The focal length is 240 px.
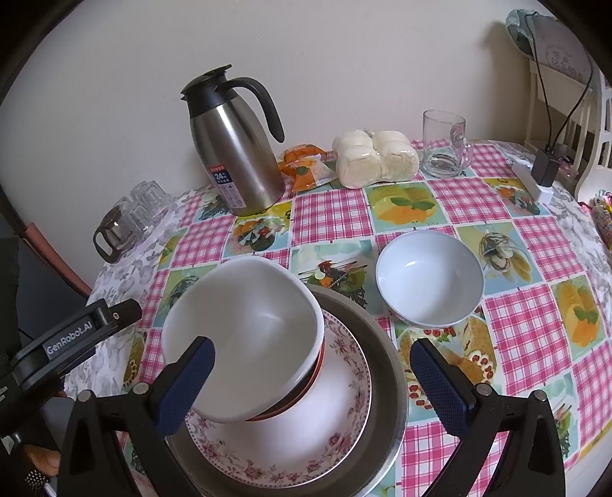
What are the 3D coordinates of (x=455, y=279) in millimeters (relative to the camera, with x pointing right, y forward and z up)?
(162, 226, -11)

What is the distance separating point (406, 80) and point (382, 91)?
0.223ft

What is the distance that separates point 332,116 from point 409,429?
22.88 inches

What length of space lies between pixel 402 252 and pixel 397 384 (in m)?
0.14

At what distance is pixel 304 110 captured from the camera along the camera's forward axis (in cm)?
44.5

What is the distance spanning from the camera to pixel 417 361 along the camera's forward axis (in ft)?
0.31

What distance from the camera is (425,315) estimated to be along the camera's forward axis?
0.747 ft

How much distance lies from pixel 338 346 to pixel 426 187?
0.32 metres

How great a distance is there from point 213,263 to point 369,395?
31.9 cm

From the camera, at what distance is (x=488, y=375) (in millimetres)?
176

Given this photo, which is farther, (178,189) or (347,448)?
(178,189)

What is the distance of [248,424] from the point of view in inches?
7.08

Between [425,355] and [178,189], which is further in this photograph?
[178,189]

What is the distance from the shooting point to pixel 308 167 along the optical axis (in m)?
0.40

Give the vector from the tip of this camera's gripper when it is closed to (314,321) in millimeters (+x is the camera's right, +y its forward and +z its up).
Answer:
(2, 14, 4)

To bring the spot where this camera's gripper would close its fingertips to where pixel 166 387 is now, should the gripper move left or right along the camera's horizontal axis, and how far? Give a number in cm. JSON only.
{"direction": "left", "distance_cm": 5.3}

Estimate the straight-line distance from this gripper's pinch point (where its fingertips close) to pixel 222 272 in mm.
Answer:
88

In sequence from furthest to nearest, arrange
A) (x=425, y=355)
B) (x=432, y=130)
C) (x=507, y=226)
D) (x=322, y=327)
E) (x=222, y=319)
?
(x=432, y=130) > (x=507, y=226) > (x=222, y=319) > (x=322, y=327) > (x=425, y=355)

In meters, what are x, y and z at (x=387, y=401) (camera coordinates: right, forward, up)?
(0.059, 0.153, -0.102)

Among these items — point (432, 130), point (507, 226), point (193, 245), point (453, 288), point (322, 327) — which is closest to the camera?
point (322, 327)

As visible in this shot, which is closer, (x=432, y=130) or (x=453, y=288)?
(x=453, y=288)

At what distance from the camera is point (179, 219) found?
506 mm

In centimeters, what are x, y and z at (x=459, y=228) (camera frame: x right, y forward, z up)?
(21.9, 29.1, 6.0)

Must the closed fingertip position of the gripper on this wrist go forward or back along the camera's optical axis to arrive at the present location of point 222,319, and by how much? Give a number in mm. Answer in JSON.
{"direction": "forward", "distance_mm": 48}

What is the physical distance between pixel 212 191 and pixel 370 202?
39.2 centimetres

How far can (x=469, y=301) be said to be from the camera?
190 millimetres

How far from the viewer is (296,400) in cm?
13.2
